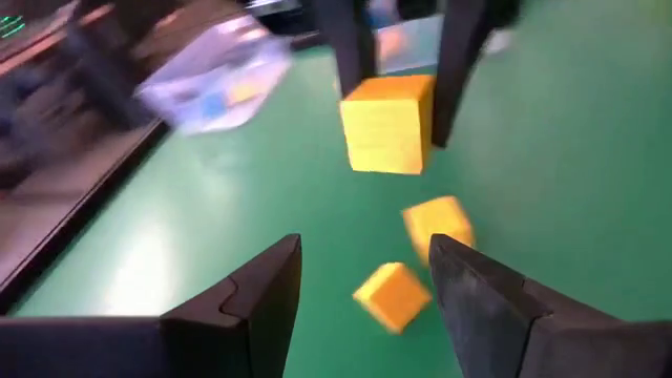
- Which is closer: the spot at (323,66), the spot at (381,154)? Answer in JSON.
- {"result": "spot at (381,154)"}
- Which is nearer in depth, the spot at (165,120) or the spot at (423,356)? Answer in JSON.
- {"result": "spot at (423,356)"}
- Between the spot at (165,120) and the spot at (312,188), what's the distance? I need it in millimetres. Answer in JSON.
- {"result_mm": 368}
- Which of the spot at (312,188) and the spot at (450,300) is at the front, depth-wise? Answer in JSON.
- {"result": "spot at (450,300)"}
- What's the range from the camera to the spot at (310,86)? I need it in millimetres. Answer in JSON.
- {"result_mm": 479}
